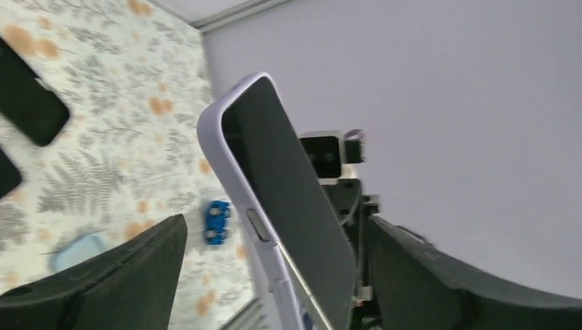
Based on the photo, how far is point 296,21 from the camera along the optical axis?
2.936ft

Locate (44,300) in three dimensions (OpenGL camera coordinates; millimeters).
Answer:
(-44, -24, -61)

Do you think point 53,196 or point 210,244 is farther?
point 210,244

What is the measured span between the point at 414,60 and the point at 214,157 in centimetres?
76.8

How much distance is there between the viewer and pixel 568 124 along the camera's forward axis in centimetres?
72.4

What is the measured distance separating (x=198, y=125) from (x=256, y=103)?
4.0 cm

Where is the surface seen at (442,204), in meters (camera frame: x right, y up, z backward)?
(0.335, -0.087, -0.803)

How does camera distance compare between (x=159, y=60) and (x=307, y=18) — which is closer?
(x=159, y=60)

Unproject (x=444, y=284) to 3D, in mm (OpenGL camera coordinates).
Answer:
(33, -26, -78)

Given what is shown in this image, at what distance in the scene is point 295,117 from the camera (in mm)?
904

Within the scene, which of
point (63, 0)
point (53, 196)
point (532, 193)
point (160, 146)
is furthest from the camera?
point (532, 193)

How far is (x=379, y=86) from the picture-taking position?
840 millimetres

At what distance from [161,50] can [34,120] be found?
372 millimetres

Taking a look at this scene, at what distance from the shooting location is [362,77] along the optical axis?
2.794ft

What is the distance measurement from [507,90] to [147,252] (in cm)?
83.7

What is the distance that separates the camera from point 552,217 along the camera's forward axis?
2.413 ft

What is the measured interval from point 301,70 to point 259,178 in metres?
0.77

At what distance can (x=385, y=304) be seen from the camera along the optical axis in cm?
12.0

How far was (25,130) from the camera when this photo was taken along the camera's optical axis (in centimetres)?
43.5

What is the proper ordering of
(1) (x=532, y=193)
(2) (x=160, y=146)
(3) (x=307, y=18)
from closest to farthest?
(2) (x=160, y=146)
(1) (x=532, y=193)
(3) (x=307, y=18)

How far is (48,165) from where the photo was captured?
460 mm

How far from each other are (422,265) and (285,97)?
84.4 cm

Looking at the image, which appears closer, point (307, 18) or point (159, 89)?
point (159, 89)
